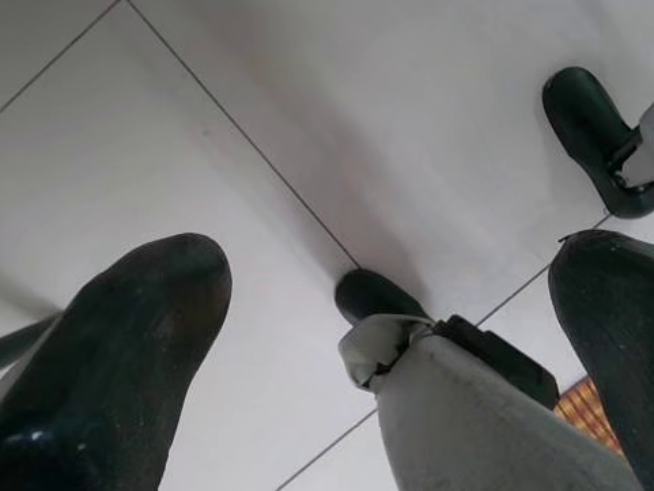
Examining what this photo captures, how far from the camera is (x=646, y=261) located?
0.257 feet

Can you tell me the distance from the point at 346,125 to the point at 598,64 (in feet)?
1.015

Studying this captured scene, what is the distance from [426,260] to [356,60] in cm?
24.8

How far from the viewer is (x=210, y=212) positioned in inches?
25.54

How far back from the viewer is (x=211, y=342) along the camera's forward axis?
0.101 meters

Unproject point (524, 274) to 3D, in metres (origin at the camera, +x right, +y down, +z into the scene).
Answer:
(0.237, 0.034, 0.649)

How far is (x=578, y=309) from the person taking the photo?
3.62 inches

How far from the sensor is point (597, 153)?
1.997ft

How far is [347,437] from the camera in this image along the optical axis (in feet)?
2.197

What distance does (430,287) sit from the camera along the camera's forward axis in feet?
2.141

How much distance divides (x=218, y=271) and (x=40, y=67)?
0.667 meters

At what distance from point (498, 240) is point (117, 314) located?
2.042ft

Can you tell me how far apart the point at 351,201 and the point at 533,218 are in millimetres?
219

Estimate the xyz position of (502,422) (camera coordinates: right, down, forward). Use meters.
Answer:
(0.053, 0.053, 0.164)

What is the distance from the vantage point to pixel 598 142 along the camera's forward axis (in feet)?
1.988

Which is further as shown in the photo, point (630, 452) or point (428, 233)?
point (428, 233)

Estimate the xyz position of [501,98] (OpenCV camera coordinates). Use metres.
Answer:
(0.205, -0.173, 0.632)

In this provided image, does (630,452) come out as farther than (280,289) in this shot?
No

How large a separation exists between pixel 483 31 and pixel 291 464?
562 mm

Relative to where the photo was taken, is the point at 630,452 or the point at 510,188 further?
the point at 510,188

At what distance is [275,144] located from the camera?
25.20 inches
